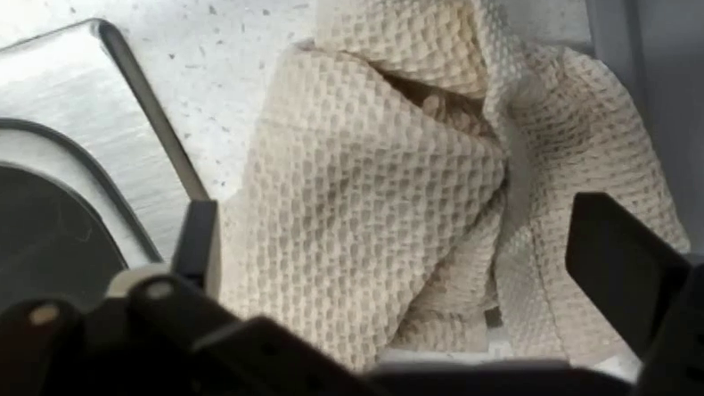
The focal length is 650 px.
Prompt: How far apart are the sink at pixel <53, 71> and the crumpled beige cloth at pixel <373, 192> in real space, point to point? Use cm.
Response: Around 13.2 cm.

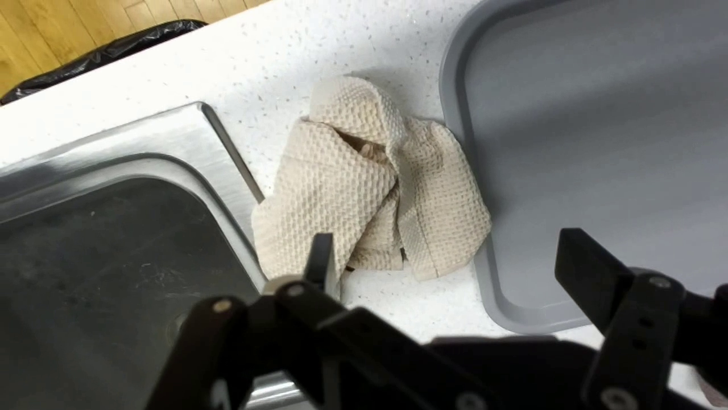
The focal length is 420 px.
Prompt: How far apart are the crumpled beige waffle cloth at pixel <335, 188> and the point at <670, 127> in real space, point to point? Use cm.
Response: Around 25.9 cm.

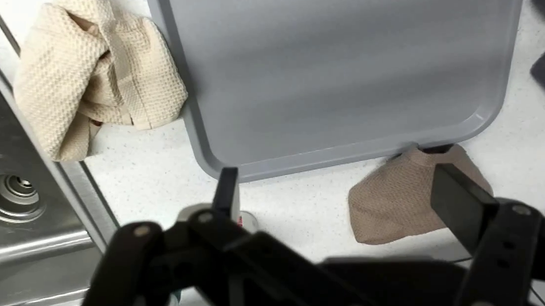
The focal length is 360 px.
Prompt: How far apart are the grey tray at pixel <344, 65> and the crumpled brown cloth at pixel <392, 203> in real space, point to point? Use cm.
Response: Around 20.7 cm.

